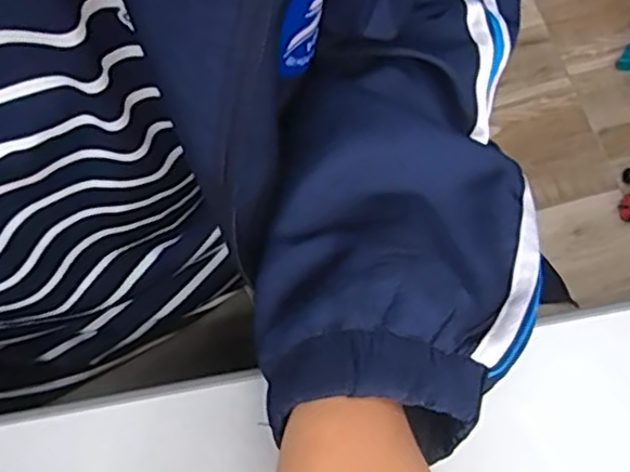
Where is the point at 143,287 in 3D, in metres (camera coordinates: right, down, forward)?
(-0.087, 0.027, 0.357)

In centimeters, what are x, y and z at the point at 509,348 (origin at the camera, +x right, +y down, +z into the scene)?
(7.2, 4.1, 24.8)

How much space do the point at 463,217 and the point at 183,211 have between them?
12.9 cm

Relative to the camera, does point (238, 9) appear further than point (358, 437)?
No

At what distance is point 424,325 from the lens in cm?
24.3

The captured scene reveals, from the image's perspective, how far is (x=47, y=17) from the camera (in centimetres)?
20.5

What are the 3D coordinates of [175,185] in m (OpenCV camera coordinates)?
(-0.058, -0.020, 0.291)

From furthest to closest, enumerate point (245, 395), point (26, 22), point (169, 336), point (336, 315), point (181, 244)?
point (169, 336)
point (181, 244)
point (245, 395)
point (336, 315)
point (26, 22)

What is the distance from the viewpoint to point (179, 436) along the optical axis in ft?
0.936

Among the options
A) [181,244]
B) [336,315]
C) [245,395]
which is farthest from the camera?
[181,244]

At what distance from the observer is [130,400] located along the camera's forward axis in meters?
0.293

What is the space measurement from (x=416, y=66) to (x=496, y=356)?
0.515 ft

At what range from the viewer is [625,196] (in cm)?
96.5

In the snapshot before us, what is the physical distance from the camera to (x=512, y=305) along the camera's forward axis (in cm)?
26.0

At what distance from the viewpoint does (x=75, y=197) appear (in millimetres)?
271

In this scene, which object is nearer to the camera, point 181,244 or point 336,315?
point 336,315

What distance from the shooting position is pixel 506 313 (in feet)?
0.849

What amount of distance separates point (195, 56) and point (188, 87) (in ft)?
0.034

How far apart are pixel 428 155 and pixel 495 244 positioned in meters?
0.049

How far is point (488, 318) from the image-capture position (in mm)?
259

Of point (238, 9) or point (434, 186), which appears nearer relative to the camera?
point (238, 9)

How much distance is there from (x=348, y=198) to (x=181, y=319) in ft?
0.582

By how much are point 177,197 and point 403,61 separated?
5.08 inches
